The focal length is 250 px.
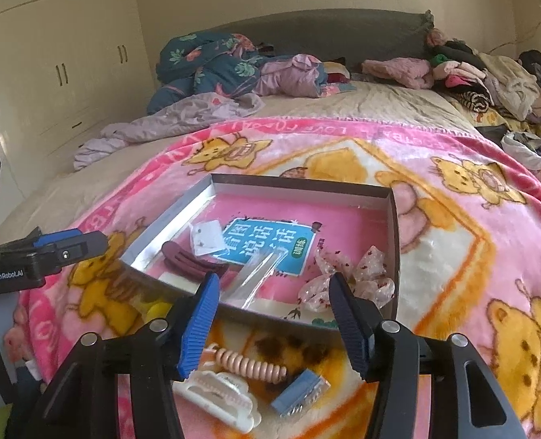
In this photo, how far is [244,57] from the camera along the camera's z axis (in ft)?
3.914

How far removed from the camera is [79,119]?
166.1cm

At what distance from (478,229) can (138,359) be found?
40.2 cm

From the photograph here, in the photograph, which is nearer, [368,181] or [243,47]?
[368,181]

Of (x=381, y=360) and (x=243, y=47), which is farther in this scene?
(x=243, y=47)

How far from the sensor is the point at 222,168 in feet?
1.689

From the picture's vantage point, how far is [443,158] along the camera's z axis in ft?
1.483

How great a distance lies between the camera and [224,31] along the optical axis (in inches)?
69.80

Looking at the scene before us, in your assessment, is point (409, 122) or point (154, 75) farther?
point (154, 75)

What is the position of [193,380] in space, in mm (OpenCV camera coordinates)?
(-65, 134, 167)

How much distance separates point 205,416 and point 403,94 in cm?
143.3

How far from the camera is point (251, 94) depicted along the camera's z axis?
3.447 ft

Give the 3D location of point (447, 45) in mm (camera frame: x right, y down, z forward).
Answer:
(1250, -1235, 1083)

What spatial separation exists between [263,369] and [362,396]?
0.289ft

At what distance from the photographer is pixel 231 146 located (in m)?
0.626

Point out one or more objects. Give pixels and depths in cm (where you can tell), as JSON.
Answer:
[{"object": "peach spiral hair tie", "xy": [250, 365]}, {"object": "bed", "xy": [377, 105], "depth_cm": 87.8}, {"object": "sheer dotted bow", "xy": [349, 278]}, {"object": "blue comb clip", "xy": [300, 393], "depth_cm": 14.8}, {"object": "grey headboard", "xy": [317, 28], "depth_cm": 150.3}, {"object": "clear plastic sleeve", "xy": [254, 274]}]

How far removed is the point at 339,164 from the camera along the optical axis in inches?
18.29

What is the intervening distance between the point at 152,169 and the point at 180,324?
23.65 inches
